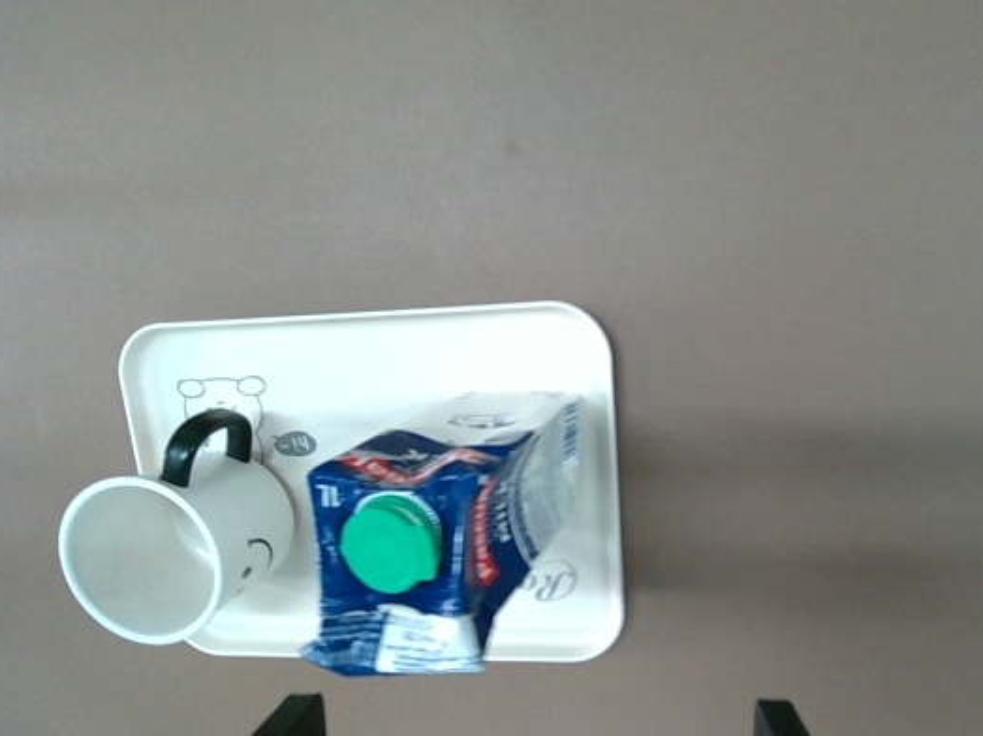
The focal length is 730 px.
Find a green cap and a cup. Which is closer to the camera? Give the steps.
Green cap: pixel (391, 536), depth ≈ 23.5 cm
Cup: pixel (158, 552), depth ≈ 43.6 cm
Depths: 23.5 < 43.6
Closer to the camera: green cap
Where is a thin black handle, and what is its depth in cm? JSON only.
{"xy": [200, 427], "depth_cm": 38.5}
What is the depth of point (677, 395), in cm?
41.4
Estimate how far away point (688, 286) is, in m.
0.400
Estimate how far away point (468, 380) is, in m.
0.420
